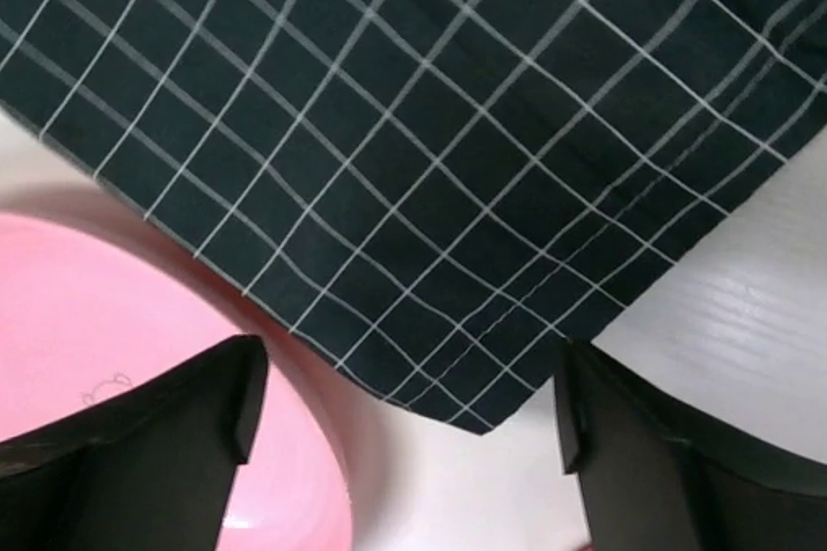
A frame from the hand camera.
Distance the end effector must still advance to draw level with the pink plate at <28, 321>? Approximately 54 millimetres.
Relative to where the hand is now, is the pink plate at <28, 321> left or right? Pretty sure it's left.
